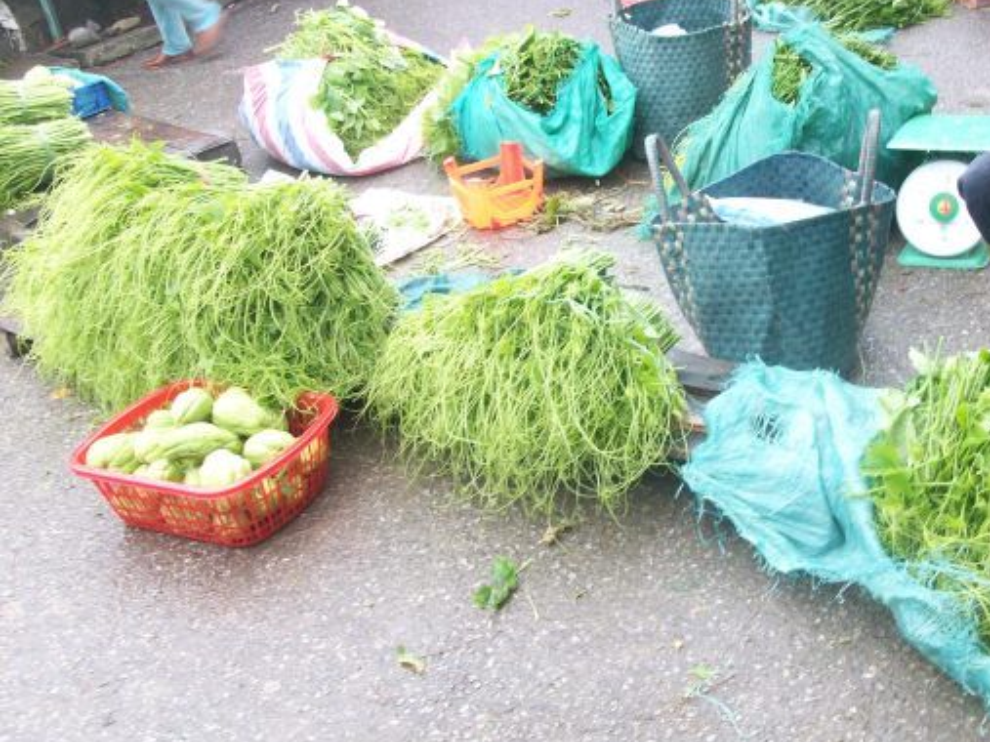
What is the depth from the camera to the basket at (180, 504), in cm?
271.1
